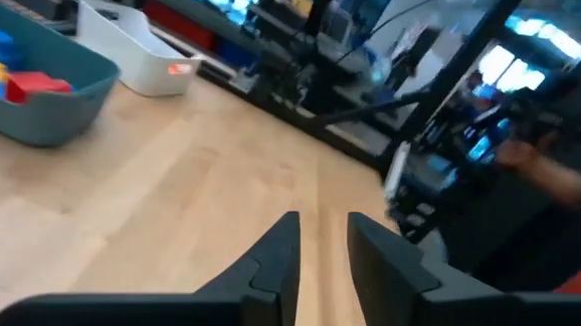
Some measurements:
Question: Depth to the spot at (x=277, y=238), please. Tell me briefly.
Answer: Close to 8.1 cm.

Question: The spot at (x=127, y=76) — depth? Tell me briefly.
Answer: Roughly 56.3 cm from the viewpoint.

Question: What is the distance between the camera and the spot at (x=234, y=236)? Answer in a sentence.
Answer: Its depth is about 41.0 cm.

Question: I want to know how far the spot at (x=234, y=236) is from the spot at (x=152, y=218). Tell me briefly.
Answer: ~10.1 cm

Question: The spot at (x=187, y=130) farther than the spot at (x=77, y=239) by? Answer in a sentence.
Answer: The spot at (x=187, y=130) sits 24.8 cm further back.

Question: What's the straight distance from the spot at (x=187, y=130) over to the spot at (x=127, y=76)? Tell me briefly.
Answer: Around 14.4 cm, point to point.

